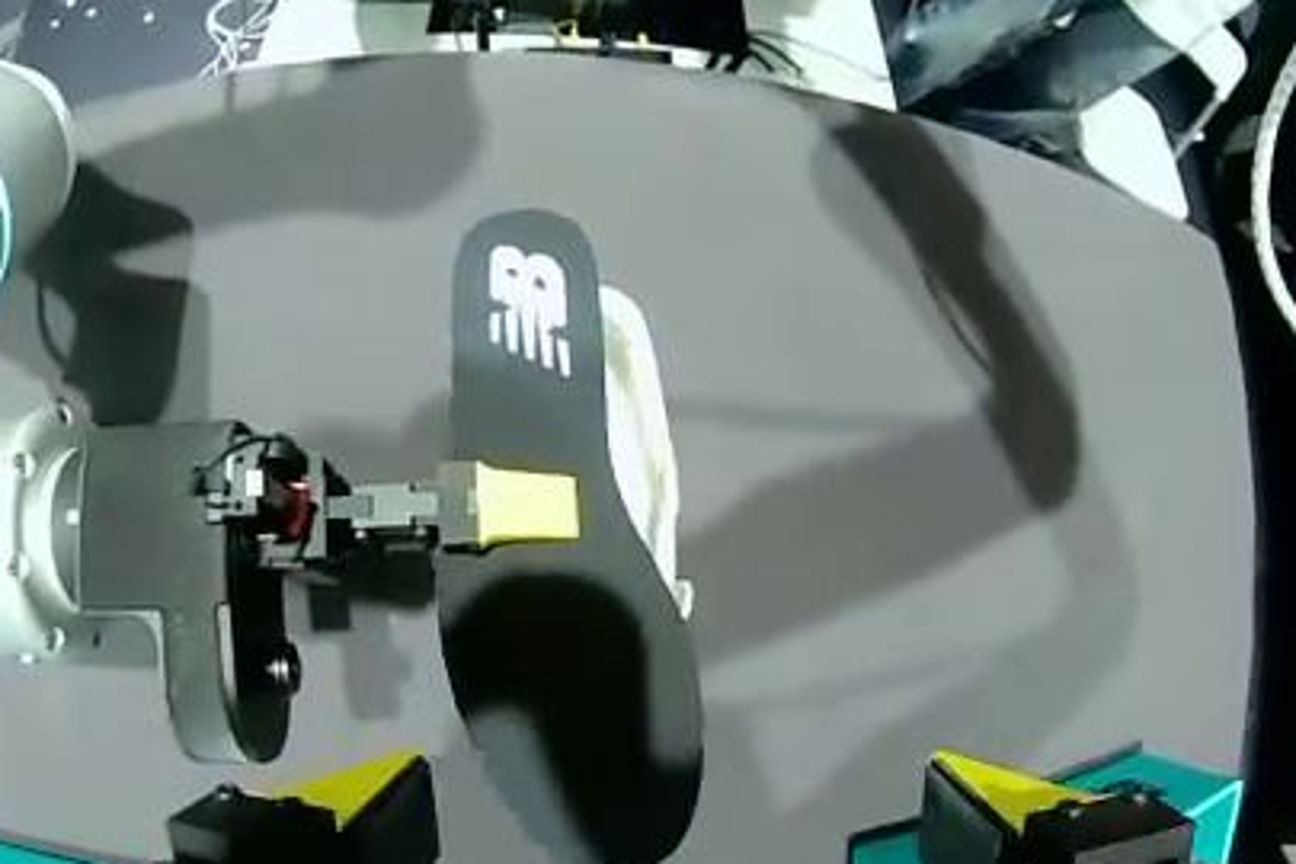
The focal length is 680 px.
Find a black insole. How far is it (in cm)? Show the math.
Pixel: (564, 638)
Edges: (439, 576), (632, 527)
Span in pixels = √((632 - 439)² + (576 - 527)²) = 199 px
Actual span ≈ 7.1 cm
Depth = focal length · actual span / span in pixels = 680 · 7.1 / 199 = 24.3 cm
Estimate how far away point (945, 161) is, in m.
0.530
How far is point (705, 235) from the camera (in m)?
0.459
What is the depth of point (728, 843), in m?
0.451
